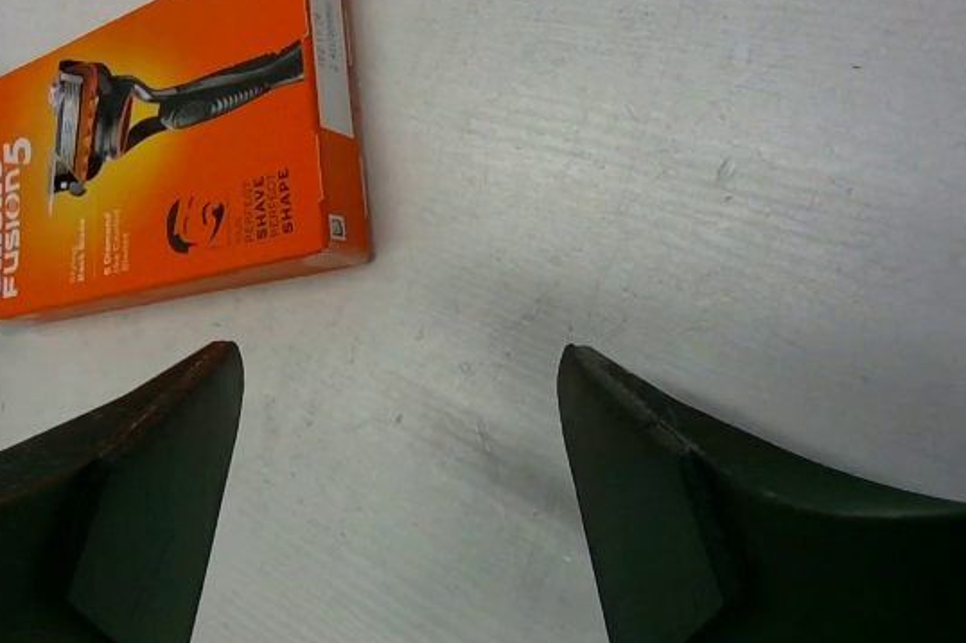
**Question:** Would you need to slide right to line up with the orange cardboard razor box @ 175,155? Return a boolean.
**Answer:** False

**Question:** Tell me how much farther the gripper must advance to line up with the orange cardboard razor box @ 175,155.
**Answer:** It's 9.4 cm.

